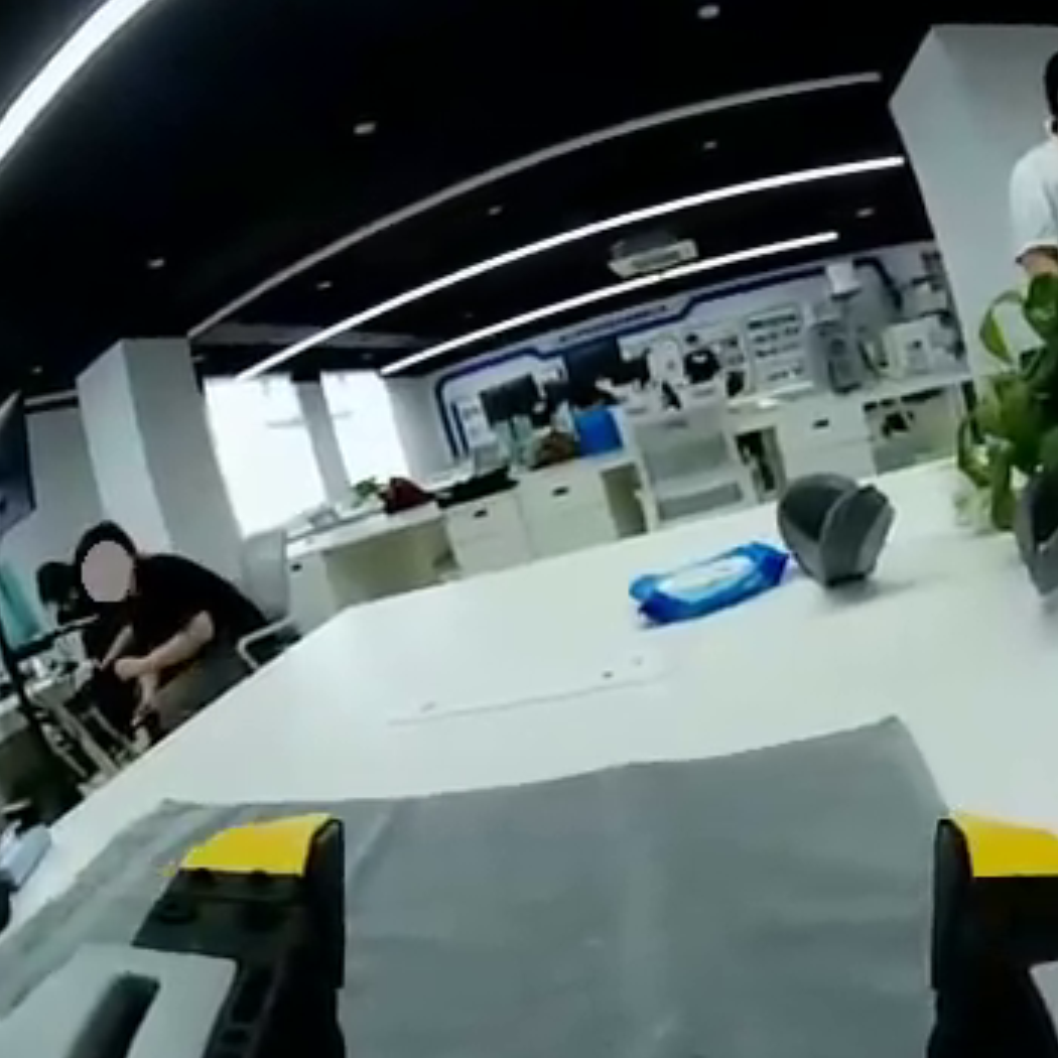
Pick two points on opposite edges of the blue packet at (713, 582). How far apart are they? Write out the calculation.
Physical size ≈ 17.6 cm
Edge pixels: (640, 605), (787, 560)
Size in pixels = √((787 - 640)² + (605 - 560)²) = 154 px
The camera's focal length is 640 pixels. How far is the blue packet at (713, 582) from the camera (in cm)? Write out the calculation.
Distance from the camera = focal length × physical size / size in pixels = 640 × 17.6 / 154 = 73.1 cm
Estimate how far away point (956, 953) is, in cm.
6.9
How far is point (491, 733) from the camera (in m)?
0.543
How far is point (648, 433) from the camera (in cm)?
294.9
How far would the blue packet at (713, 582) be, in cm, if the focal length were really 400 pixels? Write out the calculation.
Distance from the camera = focal length × physical size / size in pixels = 400 × 17.6 / 154 = 45.7 cm
